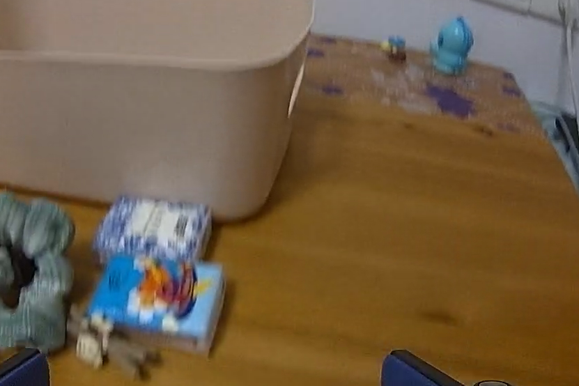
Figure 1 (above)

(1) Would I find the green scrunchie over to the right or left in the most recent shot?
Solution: Left.
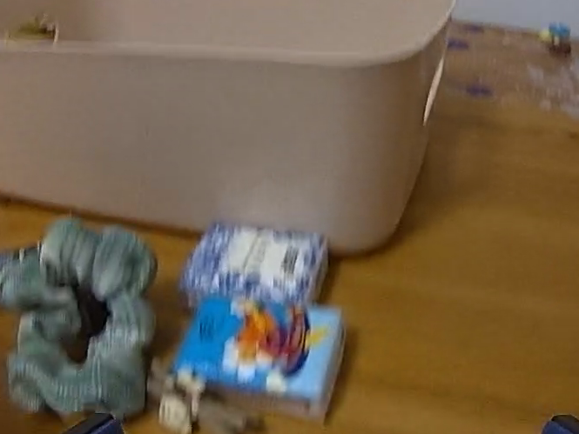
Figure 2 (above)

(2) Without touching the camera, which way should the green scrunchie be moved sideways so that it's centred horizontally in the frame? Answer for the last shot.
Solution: Right.
